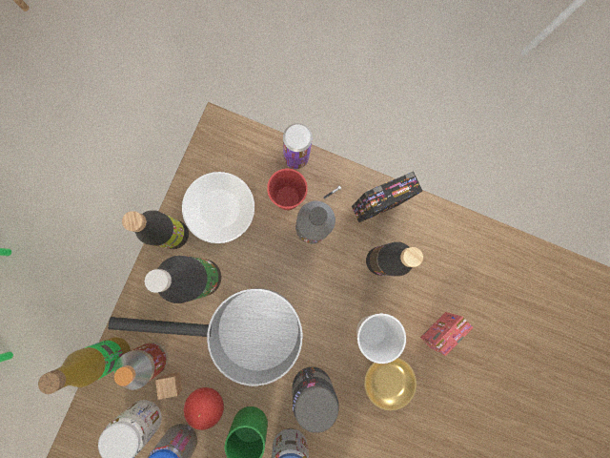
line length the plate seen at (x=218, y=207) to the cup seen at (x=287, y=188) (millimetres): 147
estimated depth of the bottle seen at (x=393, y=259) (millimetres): 694
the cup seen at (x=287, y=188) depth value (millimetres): 872
